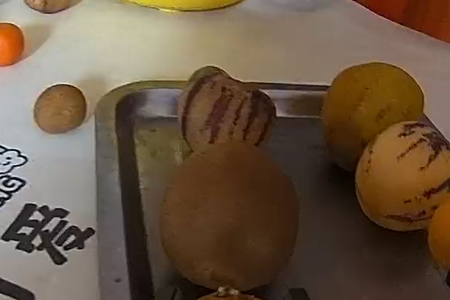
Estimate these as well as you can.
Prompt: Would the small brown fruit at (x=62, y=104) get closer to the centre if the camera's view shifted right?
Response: no

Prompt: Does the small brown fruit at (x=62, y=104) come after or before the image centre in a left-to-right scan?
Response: before

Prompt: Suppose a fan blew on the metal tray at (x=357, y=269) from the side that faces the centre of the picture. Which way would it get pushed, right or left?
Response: right

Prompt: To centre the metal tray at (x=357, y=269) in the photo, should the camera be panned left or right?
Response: right

